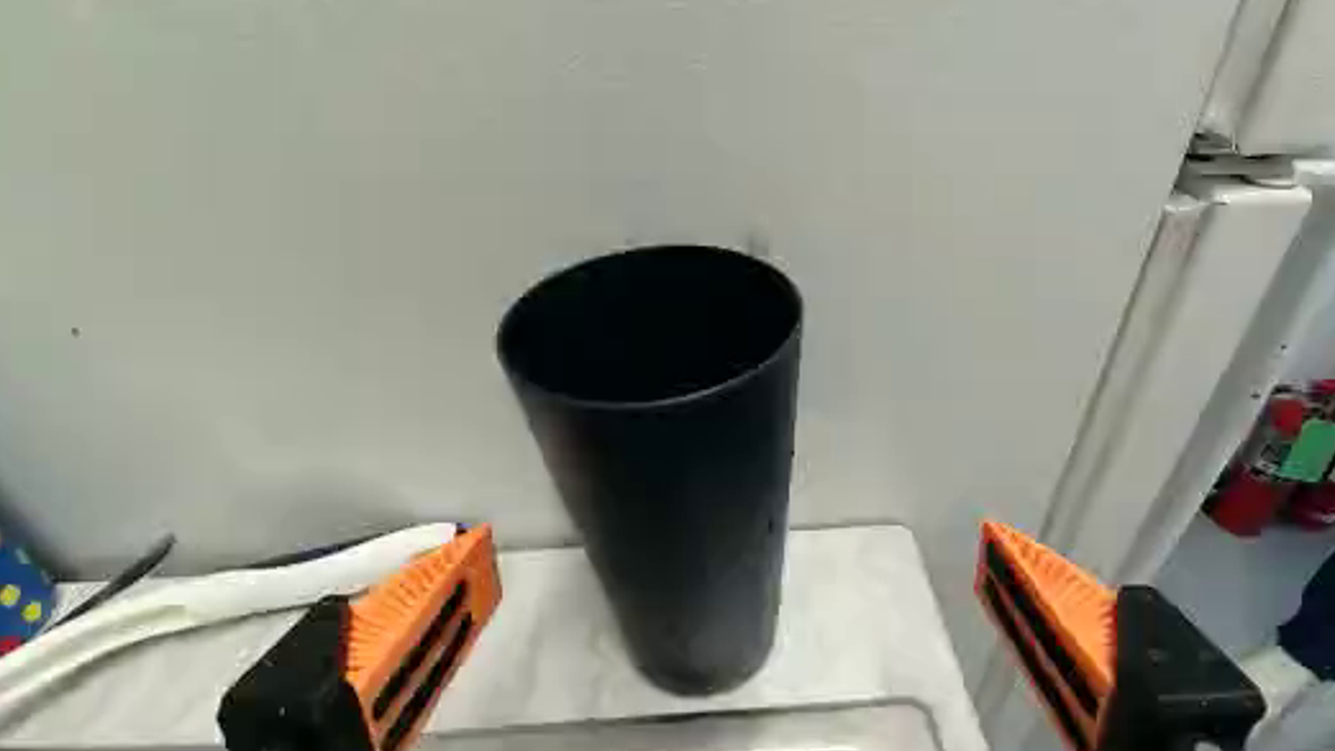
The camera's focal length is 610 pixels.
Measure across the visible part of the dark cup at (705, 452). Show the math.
True span: about 7.4 cm
Edge pixels: (569, 513), (794, 414)
Span in the image = sqrt((794 - 569)^2 + (513 - 414)^2) = 246 px
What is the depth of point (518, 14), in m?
0.180
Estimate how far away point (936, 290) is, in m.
0.244
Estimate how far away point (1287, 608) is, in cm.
127.5
